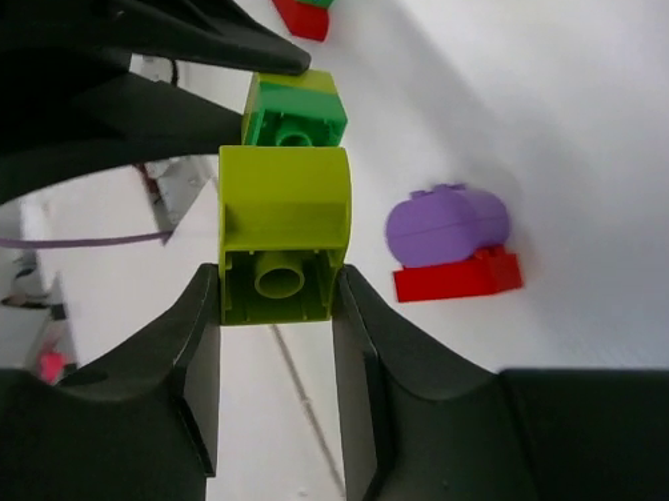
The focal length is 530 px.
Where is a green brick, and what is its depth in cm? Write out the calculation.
Position in the image: (285, 199)
Edges: (220, 235), (348, 235)
Span in the image = 348 - 220 = 128 px
True span: about 3.2 cm
Distance from the camera = focal length * true span / span in the image = 530 * 3.2 / 128 = 13.2 cm
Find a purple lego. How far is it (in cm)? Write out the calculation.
Position in the image: (433, 229)
Edges: (386, 238), (505, 209)
Span in the image = sqrt((505 - 386)^2 + (238 - 209)^2) = 122 px
True span: about 6.8 cm
Distance from the camera = focal length * true span / span in the image = 530 * 6.8 / 122 = 29.5 cm
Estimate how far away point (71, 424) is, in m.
0.045
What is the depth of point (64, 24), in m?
0.156
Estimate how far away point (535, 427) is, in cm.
3.9
